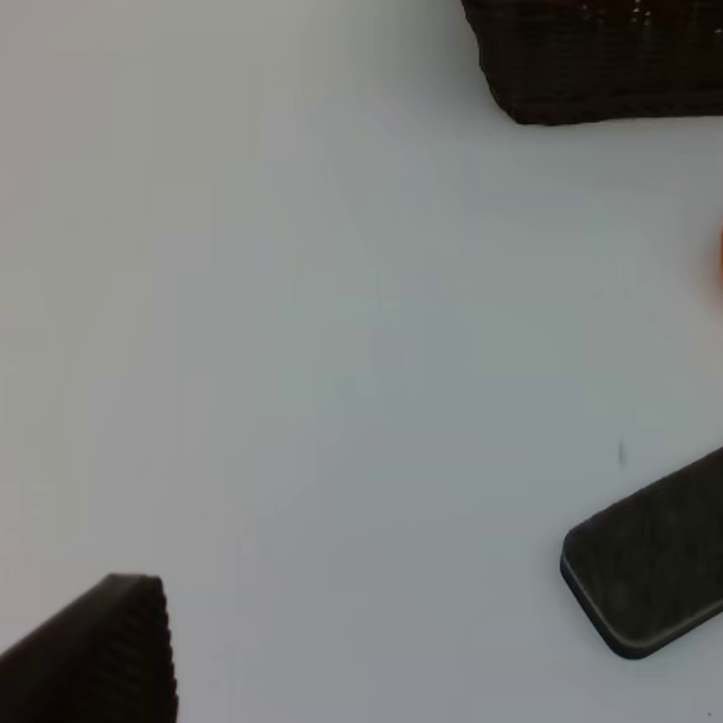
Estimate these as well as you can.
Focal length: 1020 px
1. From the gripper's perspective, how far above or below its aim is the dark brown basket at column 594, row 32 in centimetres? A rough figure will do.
up: 3 cm
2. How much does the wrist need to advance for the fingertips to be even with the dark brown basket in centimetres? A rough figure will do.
around 38 cm
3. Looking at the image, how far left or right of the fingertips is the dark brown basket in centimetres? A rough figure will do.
right: 5 cm
